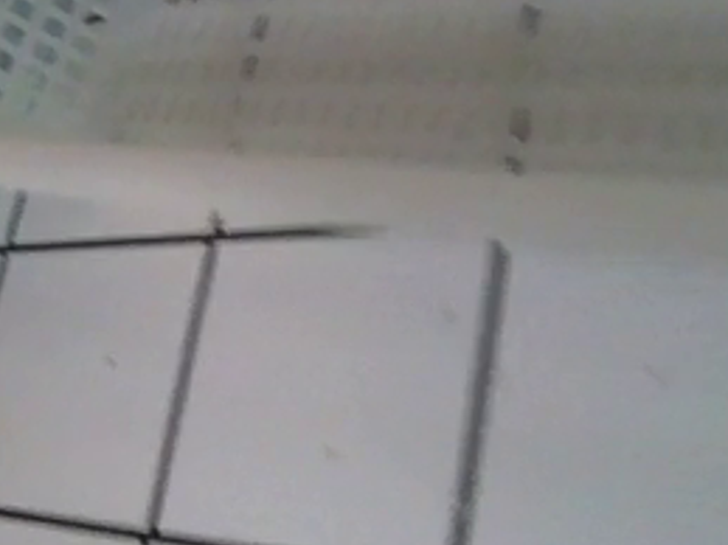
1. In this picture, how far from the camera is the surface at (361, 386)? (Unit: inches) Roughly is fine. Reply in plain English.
Looking through the camera, the surface at (361, 386) is about 13 inches away.
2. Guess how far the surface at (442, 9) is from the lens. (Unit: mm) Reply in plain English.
The depth of the surface at (442, 9) is 354 millimeters.
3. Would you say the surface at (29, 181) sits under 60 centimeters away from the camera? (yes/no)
Yes.
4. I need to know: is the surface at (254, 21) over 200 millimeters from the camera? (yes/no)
Yes.
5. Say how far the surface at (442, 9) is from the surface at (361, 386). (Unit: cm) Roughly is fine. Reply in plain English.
The surface at (442, 9) and the surface at (361, 386) are 12 centimeters apart.
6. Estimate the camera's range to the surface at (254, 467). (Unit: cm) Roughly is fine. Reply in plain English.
The surface at (254, 467) sits 33 centimeters from the camera.
